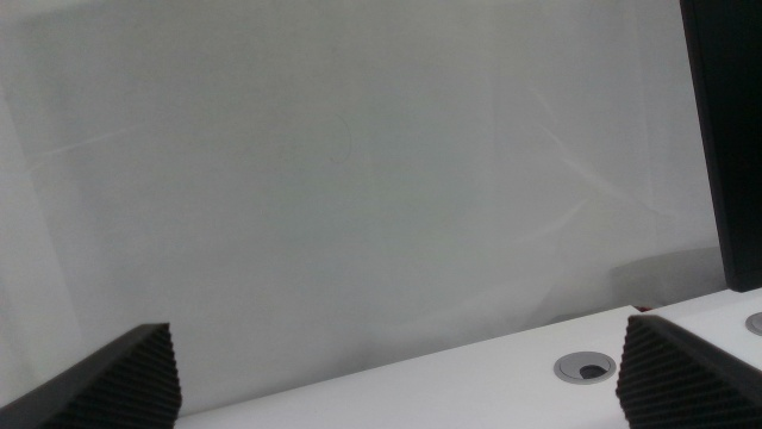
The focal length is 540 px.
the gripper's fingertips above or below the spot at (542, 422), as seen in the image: Above.
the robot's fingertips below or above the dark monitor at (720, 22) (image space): Below.
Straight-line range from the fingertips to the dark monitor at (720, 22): 41.3 centimetres.
